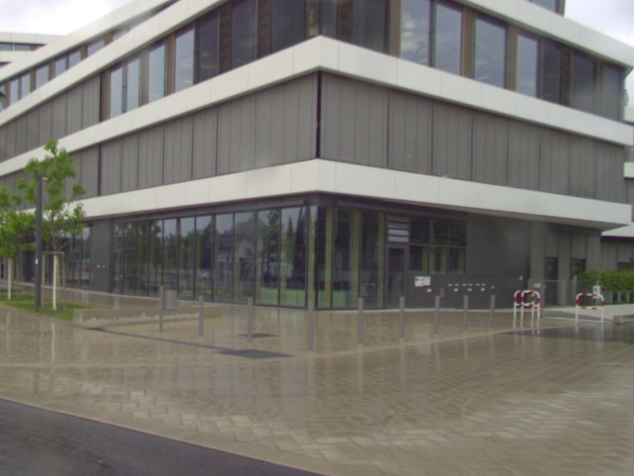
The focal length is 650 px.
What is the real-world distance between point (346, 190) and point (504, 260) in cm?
790

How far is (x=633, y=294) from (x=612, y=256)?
1527 cm

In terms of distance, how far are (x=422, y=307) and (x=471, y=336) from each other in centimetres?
1150

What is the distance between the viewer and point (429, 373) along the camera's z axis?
9.79 meters

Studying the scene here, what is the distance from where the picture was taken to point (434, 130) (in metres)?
28.1

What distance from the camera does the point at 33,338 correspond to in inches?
576

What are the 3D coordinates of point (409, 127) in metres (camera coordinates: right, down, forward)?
(3.55, -4.25, 27.01)

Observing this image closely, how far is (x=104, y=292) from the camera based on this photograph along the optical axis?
1499 inches

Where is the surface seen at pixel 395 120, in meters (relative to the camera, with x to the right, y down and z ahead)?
(2.99, -4.48, 26.66)

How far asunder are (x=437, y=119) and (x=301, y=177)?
7.71 meters

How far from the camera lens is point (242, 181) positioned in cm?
2604

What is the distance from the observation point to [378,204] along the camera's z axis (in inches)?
1029

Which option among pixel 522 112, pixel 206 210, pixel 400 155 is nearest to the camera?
pixel 400 155

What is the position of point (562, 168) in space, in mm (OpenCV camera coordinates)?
(12024, -3308, 35144)

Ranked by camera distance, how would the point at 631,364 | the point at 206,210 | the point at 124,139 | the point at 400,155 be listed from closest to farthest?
1. the point at 631,364
2. the point at 400,155
3. the point at 206,210
4. the point at 124,139

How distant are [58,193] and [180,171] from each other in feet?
29.2

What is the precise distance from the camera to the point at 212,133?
2826cm

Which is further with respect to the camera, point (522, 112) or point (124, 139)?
point (124, 139)

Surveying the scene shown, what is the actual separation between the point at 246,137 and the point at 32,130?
88.1 ft

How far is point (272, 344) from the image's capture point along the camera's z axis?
1372cm

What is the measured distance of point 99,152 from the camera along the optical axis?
122 feet

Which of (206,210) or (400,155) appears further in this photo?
(206,210)

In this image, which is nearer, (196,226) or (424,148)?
(424,148)
